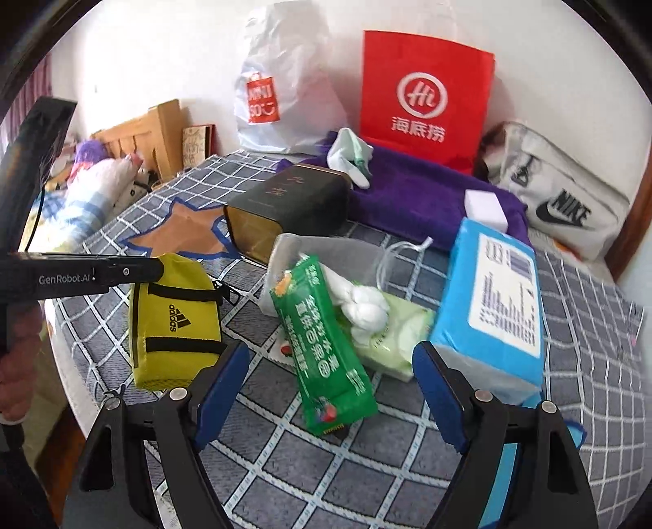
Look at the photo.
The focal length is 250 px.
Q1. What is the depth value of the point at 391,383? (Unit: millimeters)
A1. Approximately 168 millimeters.

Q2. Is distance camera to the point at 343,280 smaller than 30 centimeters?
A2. Yes.

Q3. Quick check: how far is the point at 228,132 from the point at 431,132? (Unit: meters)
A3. Approximately 0.655 meters.

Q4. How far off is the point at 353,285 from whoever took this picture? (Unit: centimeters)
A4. Approximately 17.8 centimeters.

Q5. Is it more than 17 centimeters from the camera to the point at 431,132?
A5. Yes.

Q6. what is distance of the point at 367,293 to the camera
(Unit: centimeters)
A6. Approximately 17.0 centimeters.

